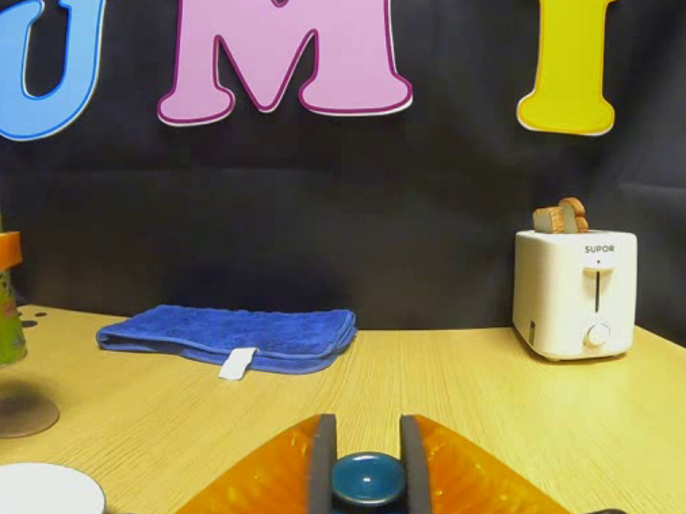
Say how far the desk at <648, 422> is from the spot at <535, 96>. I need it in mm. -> My estimate is 512 millimetres.
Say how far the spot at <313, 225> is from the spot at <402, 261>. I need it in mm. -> My estimate is 154 millimetres.
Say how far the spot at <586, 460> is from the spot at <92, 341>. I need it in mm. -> My estimate is 684 millimetres.
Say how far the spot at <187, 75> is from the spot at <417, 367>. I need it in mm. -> My estimate is 584 millimetres.
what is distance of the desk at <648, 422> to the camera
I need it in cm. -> The camera is 28.7 centimetres from the desk at <648, 422>.
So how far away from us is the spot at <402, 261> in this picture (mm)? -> It's 677 millimetres away.
